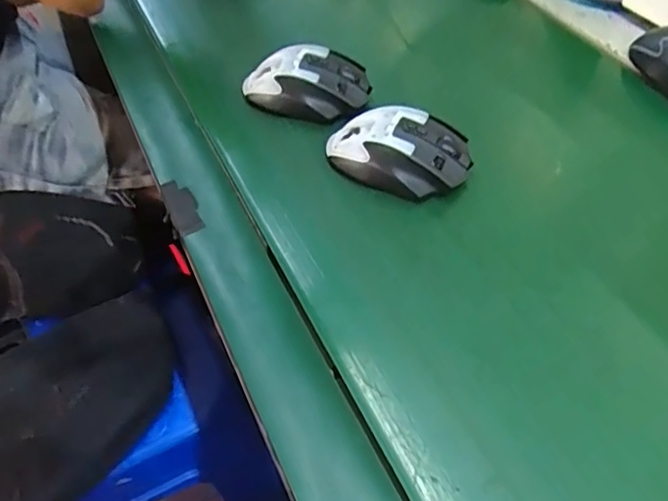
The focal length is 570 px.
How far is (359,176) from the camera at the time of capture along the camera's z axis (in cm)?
46.5

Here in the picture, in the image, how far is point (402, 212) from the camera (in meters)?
0.470

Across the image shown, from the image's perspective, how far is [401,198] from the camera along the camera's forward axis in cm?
46.1

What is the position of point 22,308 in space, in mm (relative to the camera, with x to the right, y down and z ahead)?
(-326, 60, 599)

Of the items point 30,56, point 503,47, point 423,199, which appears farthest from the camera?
point 30,56

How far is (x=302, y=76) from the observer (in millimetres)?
509

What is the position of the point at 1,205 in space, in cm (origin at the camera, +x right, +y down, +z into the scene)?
(-35.2, -4.8, 60.5)

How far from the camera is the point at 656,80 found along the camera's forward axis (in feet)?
1.741

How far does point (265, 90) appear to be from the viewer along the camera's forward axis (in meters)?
0.525

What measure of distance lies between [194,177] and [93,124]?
376 mm

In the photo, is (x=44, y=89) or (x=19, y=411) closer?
(x=19, y=411)

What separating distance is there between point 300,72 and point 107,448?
1.233 feet

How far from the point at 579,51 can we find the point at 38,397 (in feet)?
2.272

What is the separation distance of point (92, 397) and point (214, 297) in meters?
0.215

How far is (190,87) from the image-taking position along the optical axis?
0.637 meters

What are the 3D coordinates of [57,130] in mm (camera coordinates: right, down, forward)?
(-363, -158, 752)

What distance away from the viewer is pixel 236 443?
58.9 cm

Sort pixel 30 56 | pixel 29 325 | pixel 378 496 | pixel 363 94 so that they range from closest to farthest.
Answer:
1. pixel 378 496
2. pixel 363 94
3. pixel 29 325
4. pixel 30 56

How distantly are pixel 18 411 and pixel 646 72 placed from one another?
63.7cm

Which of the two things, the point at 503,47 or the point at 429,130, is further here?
the point at 503,47

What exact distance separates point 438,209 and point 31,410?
37.8 centimetres

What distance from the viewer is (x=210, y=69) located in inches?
25.70

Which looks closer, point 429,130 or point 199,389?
point 429,130
